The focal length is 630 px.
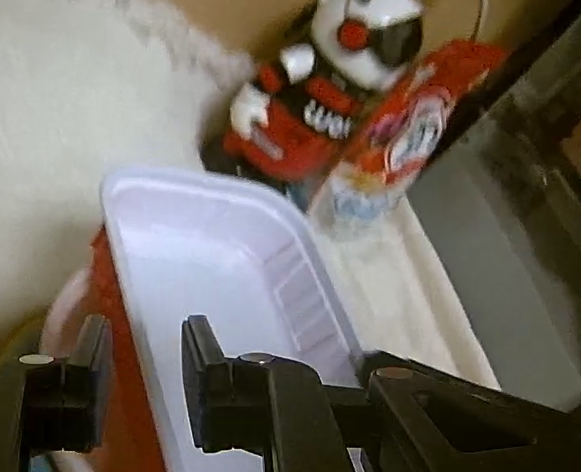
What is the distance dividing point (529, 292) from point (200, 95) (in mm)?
396

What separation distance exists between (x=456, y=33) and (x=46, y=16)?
475 mm

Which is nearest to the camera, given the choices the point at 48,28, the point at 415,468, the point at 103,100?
the point at 415,468

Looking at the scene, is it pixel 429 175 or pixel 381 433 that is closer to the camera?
pixel 381 433

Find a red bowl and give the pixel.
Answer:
(140, 423)

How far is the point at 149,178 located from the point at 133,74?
285 millimetres

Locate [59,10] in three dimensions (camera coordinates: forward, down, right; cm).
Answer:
(43.8, -17.4, -17.5)

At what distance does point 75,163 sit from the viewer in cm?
45.5

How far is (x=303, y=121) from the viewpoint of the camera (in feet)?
1.719

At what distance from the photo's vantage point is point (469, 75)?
23.60 inches

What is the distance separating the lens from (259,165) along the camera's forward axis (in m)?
0.559

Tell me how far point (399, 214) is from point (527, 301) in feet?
0.621

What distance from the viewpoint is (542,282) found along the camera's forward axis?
624mm

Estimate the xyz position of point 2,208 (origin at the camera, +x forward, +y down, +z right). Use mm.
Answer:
(394, -17, -194)

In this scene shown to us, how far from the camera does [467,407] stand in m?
0.090

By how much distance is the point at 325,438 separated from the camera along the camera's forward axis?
80mm

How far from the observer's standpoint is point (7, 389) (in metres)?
0.084

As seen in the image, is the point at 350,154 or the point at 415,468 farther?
the point at 350,154

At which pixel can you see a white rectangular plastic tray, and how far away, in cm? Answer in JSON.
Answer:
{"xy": [228, 247], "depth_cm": 29.3}
